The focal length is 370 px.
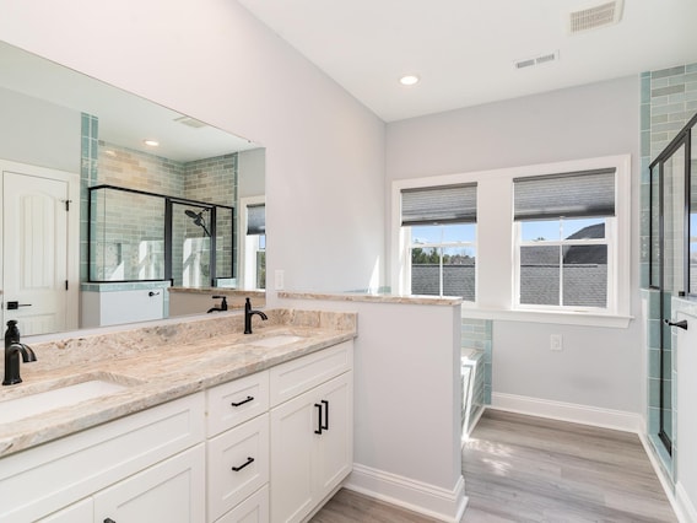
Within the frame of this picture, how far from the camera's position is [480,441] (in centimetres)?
282

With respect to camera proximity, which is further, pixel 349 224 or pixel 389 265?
pixel 389 265

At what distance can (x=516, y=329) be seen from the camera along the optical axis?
11.1 ft

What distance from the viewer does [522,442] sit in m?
2.78

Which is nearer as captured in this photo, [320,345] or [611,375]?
[320,345]

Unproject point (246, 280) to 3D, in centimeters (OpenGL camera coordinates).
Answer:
(-64, -12, -237)

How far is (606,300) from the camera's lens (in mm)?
3102

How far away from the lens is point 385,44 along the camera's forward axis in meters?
2.62

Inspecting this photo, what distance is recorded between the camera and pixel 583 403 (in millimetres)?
3109

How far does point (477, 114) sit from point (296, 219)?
2141mm

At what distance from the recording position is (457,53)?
2702 mm

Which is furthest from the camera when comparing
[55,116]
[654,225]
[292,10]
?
[654,225]

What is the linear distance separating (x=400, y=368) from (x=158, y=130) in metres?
1.77

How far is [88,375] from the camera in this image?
1398 mm

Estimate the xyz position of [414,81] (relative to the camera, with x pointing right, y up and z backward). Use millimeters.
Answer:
(554, 1507, -3119)

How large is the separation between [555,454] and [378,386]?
4.88 feet

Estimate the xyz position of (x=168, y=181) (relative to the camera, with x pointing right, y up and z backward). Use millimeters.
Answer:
(-917, 412, -1957)

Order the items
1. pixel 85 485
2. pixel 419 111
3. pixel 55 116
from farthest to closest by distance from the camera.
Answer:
pixel 419 111 → pixel 55 116 → pixel 85 485

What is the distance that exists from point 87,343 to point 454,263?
10.2ft

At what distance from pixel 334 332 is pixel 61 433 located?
55.8 inches

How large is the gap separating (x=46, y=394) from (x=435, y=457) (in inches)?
69.5

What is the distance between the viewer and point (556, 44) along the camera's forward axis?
2.57 m

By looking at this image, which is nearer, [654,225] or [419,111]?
[654,225]
